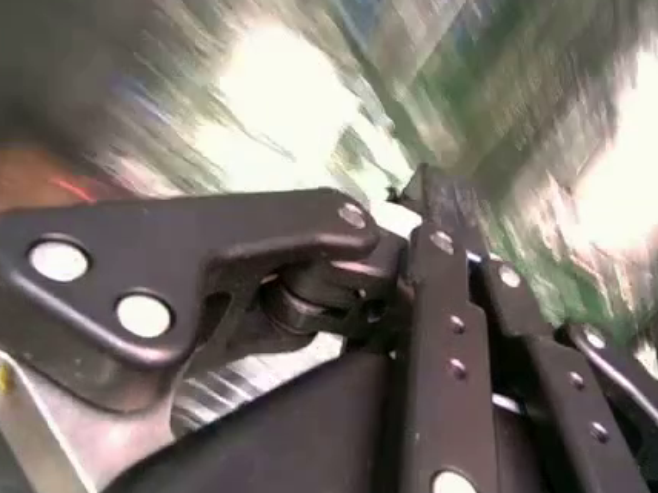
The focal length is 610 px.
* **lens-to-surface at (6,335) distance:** 69 millimeters
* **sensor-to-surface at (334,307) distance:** 113 millimeters
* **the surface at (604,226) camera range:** 282 millimeters
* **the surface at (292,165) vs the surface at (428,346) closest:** The surface at (428,346)
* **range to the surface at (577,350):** 109 millimeters
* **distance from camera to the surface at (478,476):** 64 millimeters
